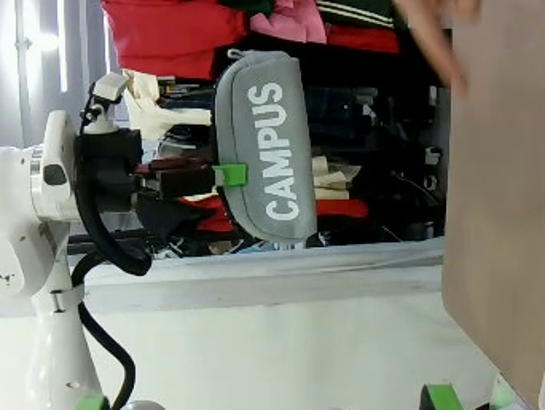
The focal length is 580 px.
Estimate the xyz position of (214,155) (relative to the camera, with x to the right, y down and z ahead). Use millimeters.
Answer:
(-63, -54, 628)

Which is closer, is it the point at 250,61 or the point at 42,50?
the point at 250,61

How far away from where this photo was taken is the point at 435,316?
1981 millimetres

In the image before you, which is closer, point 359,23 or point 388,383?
point 359,23

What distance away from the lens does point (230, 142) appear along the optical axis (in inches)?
24.14

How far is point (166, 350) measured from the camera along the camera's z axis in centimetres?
184.7

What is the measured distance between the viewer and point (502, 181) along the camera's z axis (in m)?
0.746

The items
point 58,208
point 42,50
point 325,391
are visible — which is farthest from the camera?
point 42,50

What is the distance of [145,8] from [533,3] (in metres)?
1.309

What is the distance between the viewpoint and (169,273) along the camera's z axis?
2204 millimetres

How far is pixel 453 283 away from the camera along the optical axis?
92.6cm

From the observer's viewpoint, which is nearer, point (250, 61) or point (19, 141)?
point (250, 61)

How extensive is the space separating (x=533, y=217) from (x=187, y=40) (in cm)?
127.8

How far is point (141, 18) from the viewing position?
5.562ft

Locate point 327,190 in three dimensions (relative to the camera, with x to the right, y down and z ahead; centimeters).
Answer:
(19.6, -5.2, 204.9)

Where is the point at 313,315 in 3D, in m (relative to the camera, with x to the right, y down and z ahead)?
(0.136, 0.364, 1.893)

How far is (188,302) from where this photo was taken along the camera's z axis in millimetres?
1894

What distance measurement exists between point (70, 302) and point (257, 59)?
13.81 inches

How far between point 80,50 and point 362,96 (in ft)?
12.952

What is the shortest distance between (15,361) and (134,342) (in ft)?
1.422

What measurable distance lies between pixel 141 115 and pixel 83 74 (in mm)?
3754

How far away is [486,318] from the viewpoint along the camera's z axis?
0.808 metres

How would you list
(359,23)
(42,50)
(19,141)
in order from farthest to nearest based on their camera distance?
(42,50) → (19,141) → (359,23)
